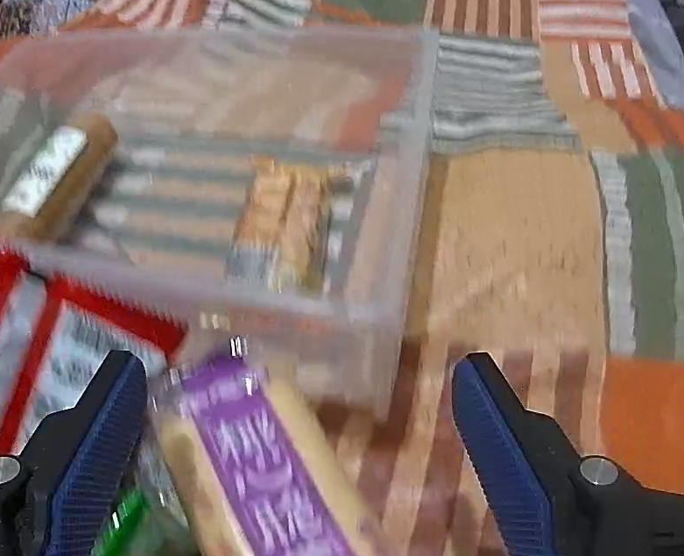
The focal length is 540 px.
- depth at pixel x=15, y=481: 6.7 centimeters
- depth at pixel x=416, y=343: 22.9 centimeters
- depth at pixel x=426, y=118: 19.9 centimeters
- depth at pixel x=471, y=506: 17.9 centimeters
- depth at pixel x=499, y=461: 8.9 centimeters
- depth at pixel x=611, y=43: 47.0 centimeters
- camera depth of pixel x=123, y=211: 28.0 centimeters
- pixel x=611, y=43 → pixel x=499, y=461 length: 52.9 centimeters
